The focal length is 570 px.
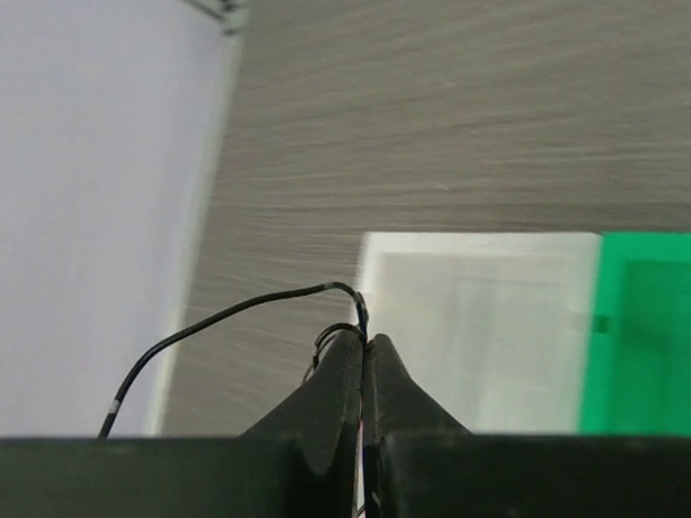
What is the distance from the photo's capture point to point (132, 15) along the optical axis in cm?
60.0

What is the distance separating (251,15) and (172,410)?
393 mm

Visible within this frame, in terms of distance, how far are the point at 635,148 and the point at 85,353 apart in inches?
20.99

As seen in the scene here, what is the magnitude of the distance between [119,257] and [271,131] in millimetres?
224

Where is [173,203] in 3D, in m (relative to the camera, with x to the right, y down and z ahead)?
(-0.192, -0.062, 0.646)

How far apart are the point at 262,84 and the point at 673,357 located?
42.1cm

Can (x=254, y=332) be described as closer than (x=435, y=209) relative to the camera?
No

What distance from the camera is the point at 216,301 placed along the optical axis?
51.8 centimetres

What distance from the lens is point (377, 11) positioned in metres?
0.446

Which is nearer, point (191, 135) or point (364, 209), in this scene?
point (364, 209)

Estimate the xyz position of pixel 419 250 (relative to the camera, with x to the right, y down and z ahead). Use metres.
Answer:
(0.036, -0.004, 0.270)

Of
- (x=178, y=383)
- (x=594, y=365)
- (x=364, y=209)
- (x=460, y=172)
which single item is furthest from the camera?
(x=178, y=383)

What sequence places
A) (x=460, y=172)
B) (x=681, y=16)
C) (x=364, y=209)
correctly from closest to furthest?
(x=681, y=16), (x=460, y=172), (x=364, y=209)

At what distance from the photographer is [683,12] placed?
11.12 inches

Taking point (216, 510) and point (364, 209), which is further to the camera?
point (364, 209)

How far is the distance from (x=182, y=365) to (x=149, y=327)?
0.388ft

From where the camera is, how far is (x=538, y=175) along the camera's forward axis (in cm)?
32.0

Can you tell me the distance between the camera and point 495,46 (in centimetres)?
36.1

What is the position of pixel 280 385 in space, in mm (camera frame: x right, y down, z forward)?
(-49, 97, 436)

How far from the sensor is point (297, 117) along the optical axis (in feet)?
1.607

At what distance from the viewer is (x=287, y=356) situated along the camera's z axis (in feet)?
1.435

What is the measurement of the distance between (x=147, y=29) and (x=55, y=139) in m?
0.155

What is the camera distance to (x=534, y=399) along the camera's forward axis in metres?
0.293
